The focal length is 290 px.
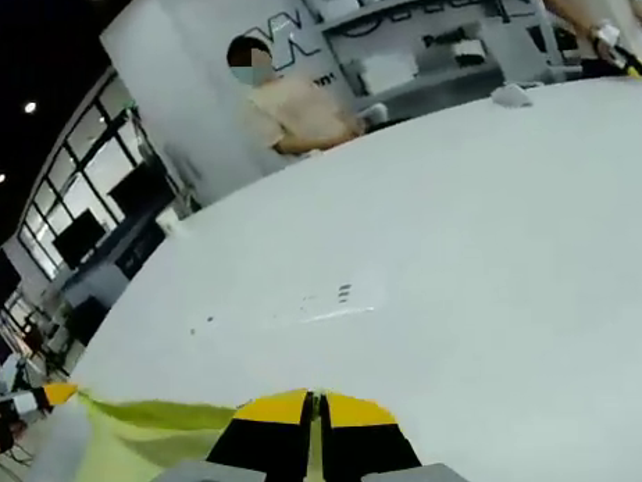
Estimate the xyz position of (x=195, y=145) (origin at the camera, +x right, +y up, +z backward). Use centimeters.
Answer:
(-107.3, 84.4, -228.5)

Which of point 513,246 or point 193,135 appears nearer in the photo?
point 513,246

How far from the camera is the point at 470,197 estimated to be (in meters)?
0.346

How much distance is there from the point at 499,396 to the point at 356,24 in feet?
8.280

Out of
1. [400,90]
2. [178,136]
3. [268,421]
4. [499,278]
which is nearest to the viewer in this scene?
[268,421]

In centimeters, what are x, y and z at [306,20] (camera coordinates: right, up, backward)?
(-8.7, 179.1, -188.2)

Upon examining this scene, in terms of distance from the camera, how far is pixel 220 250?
0.584m

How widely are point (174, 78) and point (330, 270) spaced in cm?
251.1

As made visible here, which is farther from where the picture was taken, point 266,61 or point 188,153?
point 188,153

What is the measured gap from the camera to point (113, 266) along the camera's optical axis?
175.1 cm

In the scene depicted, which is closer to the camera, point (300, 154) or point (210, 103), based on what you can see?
point (300, 154)

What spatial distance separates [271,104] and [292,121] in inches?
5.34

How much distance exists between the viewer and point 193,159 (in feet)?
7.694

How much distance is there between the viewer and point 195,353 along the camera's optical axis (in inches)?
13.36

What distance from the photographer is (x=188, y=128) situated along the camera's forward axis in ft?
7.256

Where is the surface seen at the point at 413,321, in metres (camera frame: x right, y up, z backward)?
(0.081, -0.069, -0.241)

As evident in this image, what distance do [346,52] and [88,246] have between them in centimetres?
286.8

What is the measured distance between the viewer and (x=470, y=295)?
0.766ft

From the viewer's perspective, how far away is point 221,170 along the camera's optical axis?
240.9cm

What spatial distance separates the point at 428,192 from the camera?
1.322 ft

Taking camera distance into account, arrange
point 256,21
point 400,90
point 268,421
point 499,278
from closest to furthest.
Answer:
1. point 268,421
2. point 499,278
3. point 400,90
4. point 256,21

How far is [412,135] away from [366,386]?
57.9 centimetres

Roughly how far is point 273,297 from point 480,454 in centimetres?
29.6
